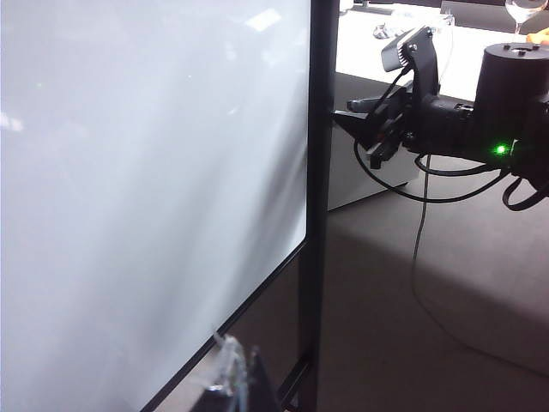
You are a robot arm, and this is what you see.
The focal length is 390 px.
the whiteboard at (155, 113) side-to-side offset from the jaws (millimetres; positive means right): -83
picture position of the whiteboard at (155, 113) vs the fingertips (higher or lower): higher
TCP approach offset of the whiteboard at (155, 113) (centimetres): 21.0
